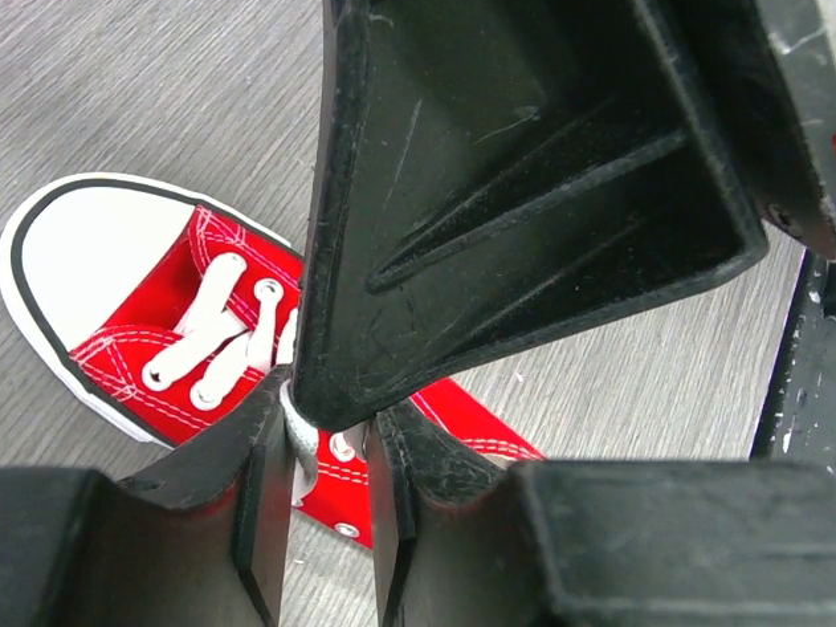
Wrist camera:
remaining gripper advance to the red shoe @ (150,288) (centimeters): 4.5
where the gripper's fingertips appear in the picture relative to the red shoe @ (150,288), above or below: below
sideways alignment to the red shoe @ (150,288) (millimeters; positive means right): -59
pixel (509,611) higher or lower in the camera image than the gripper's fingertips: lower
